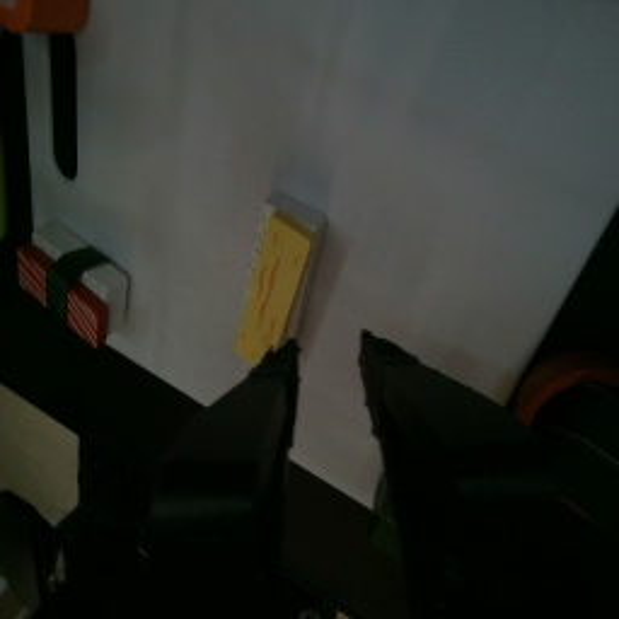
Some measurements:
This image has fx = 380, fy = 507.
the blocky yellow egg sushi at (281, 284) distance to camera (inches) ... 8.9
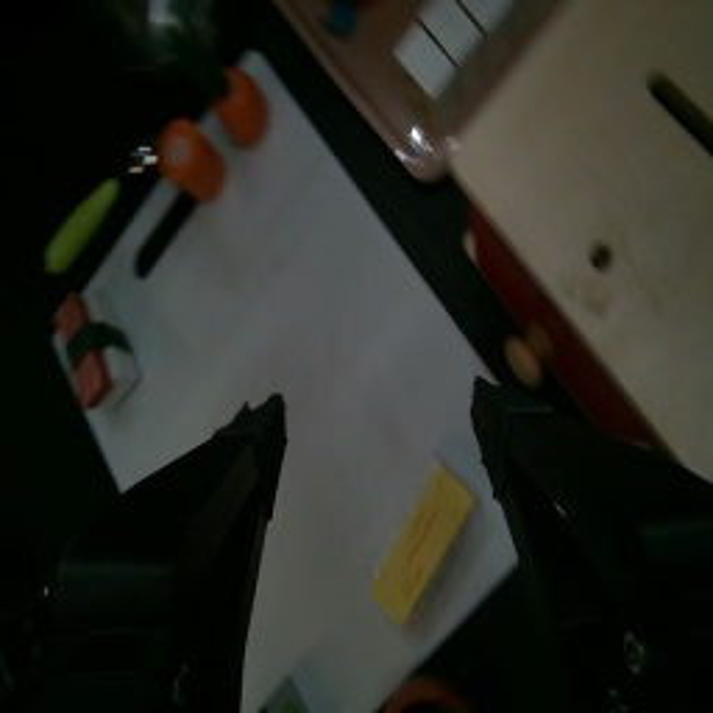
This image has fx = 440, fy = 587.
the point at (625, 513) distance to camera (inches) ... 2.9
